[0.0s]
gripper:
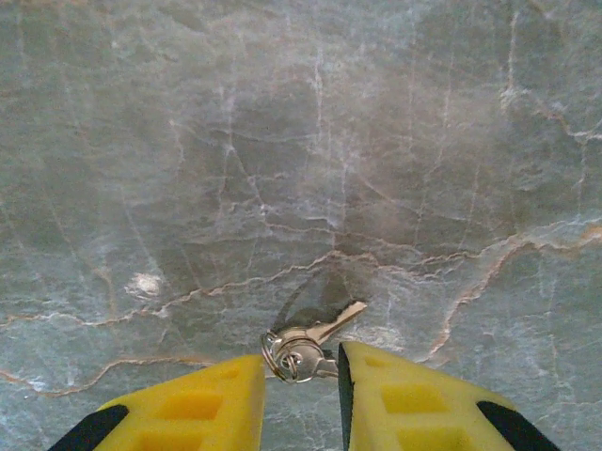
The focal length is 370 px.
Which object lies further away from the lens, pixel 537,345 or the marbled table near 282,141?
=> Pixel 537,345.
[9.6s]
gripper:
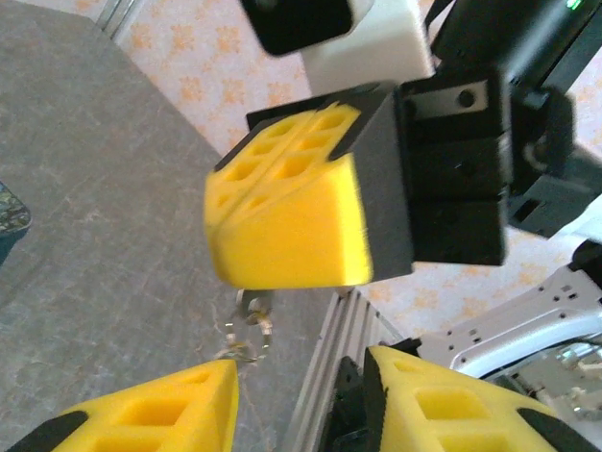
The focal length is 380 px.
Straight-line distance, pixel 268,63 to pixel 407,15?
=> 622 mm.
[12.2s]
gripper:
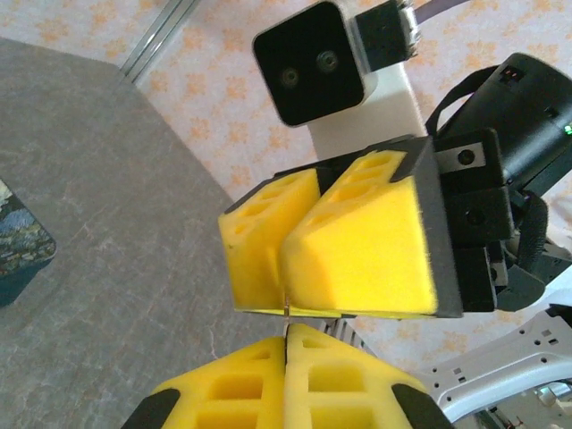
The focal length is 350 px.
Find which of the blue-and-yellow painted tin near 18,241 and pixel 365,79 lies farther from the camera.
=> The blue-and-yellow painted tin near 18,241.
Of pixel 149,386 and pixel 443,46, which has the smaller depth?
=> Pixel 149,386.
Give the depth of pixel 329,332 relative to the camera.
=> 727 mm.
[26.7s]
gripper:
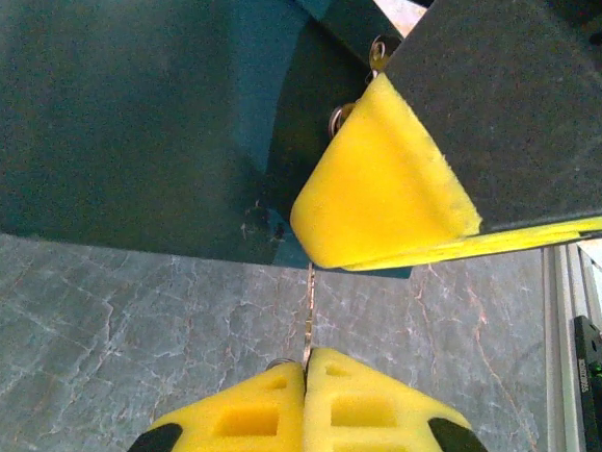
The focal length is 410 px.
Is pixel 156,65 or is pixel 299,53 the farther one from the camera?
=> Pixel 299,53.
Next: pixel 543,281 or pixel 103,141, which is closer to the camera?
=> Pixel 103,141.
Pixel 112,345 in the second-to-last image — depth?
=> 352 mm.
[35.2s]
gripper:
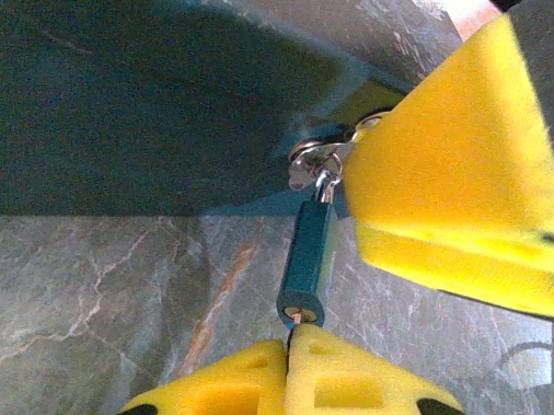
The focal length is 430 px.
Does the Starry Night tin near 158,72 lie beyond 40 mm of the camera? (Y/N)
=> Y.
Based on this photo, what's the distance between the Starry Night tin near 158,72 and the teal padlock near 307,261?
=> 51 mm.
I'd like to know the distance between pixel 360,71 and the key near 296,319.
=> 55 mm.
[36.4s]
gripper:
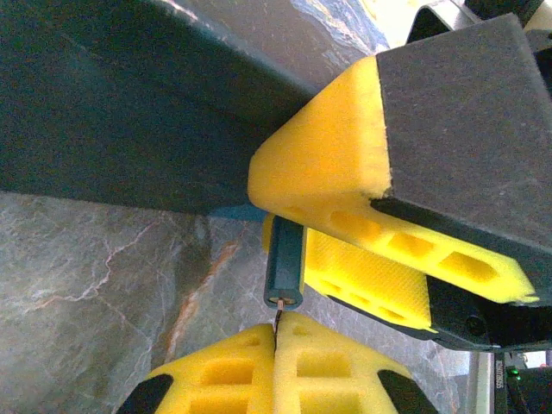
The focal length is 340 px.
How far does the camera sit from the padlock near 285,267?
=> 94 mm.
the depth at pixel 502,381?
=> 331 mm.
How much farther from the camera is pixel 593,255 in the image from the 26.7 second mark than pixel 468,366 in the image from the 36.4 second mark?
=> 346 mm.
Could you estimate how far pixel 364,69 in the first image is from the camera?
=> 90 mm.
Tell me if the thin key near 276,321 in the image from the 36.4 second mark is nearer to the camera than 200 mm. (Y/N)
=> Y.
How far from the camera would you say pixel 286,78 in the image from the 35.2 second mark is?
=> 74 mm.
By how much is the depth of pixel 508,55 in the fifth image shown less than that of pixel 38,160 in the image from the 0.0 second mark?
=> 28 mm.
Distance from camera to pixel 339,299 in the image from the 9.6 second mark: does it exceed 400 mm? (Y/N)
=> Y.
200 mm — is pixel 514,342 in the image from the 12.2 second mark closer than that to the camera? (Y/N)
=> N.
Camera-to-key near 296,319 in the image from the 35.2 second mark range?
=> 98 mm.
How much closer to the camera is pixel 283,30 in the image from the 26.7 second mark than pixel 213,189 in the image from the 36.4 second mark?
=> 31 mm.
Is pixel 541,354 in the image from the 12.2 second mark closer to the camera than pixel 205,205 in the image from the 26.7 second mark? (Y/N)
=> N.
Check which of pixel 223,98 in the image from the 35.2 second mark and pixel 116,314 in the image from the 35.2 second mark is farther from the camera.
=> Pixel 116,314 in the image from the 35.2 second mark.
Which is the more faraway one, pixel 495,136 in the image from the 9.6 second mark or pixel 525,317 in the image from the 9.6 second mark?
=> Pixel 525,317 in the image from the 9.6 second mark.
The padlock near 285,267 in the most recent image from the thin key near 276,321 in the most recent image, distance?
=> 14 mm.
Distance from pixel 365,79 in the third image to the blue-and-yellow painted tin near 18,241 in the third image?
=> 280 mm.
